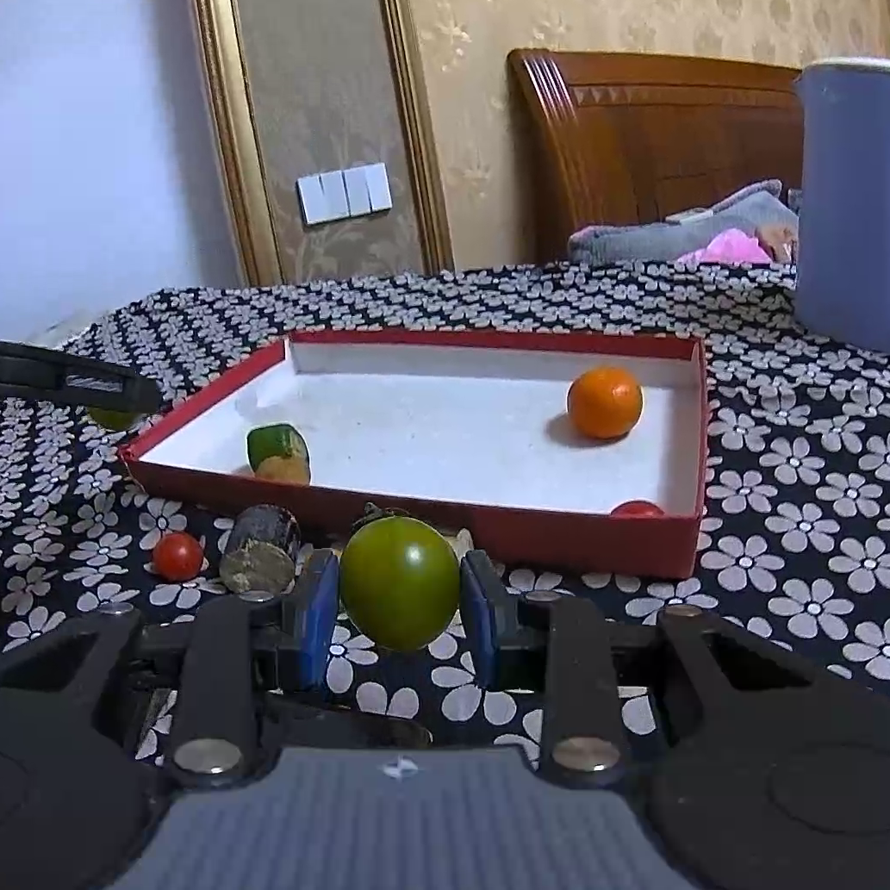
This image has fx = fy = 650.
With two side-by-side cameras at this spot, which would have the smaller pixel offset between views: the blue kettle or the large green tomato at column 401, row 578? Answer: the blue kettle
Moving the red tomato at column 177, row 559 away from the photo's centre by pulling: which side is the puller on, left or right? Answer: left
If the red tomato at column 177, row 559 gets towed away from the middle of the image, which side goes last, left or right? Answer: right
The blue kettle would linger in the frame longest under a pan in which direction, left or right? Answer: right
Two claims: the orange at column 602, row 400 is to the left of the large green tomato at column 401, row 578, or the orange at column 602, row 400 is to the right of the large green tomato at column 401, row 578, from the camera's view. Which direction appears in the true claim: left or right? Answer: right
If the blue kettle and the large green tomato at column 401, row 578 swapped places, would the blue kettle end up farther from the camera than it is now? Answer: no
